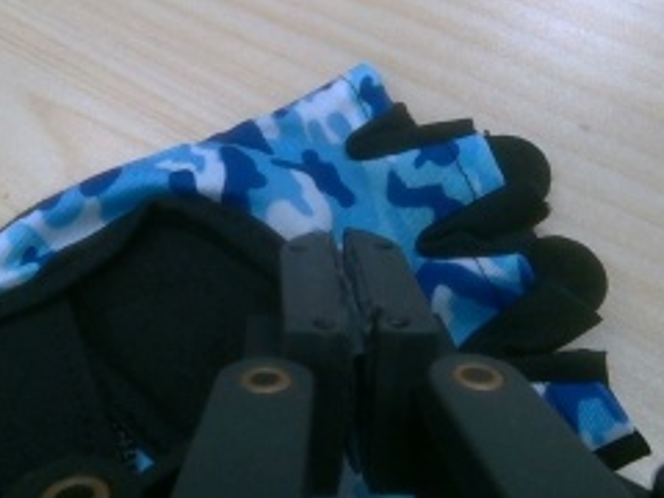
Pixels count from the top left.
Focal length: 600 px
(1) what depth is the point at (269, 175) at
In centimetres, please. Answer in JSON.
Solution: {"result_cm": 10.4}
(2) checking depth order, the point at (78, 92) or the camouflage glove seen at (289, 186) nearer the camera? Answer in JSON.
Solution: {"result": "camouflage glove seen at (289, 186)"}
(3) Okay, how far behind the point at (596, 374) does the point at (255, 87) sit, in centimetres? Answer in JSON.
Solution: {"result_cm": 4.9}
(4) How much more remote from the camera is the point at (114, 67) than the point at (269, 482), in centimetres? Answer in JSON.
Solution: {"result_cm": 9.3}
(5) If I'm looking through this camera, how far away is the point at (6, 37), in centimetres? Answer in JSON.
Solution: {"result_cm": 15.2}
